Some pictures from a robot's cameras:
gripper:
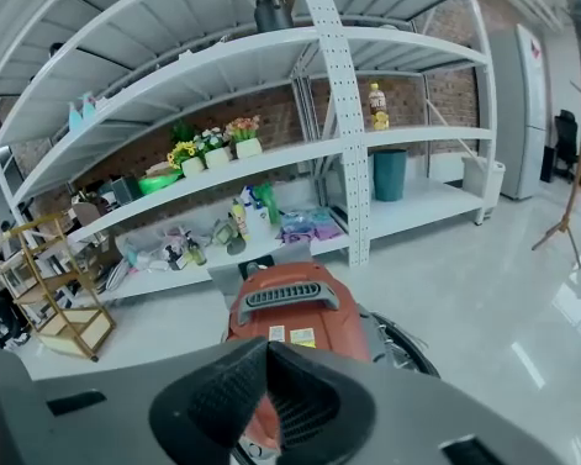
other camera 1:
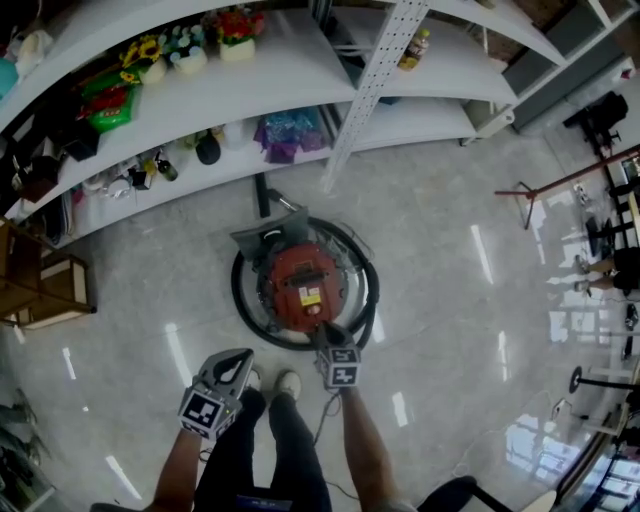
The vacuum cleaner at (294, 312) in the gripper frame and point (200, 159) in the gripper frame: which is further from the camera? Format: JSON {"estimate": "point (200, 159) in the gripper frame"}
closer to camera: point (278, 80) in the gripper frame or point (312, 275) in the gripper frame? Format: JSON {"estimate": "point (312, 275) in the gripper frame"}
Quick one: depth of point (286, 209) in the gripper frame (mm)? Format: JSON {"estimate_mm": 1328}
